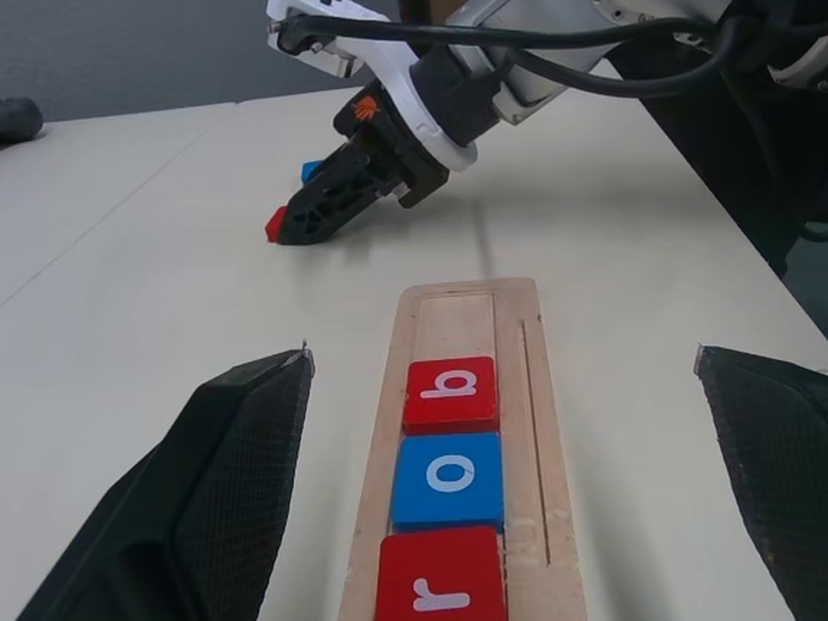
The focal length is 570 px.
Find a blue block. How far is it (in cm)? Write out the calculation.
Position in the image: (450, 473)
Opposite edges: (395, 483), (501, 480)
Size in the image = sqrt((501 - 395)^2 + (483 - 480)^2) = 106 px
Real size: about 3.0 cm
Distance = focal length * real size / size in the image = 570 * 3.0 / 106 = 16.1 cm
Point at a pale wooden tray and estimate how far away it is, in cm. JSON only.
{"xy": [487, 317], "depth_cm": 22.8}
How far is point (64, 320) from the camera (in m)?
0.275
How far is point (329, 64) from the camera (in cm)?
26.6
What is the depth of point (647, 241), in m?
0.281
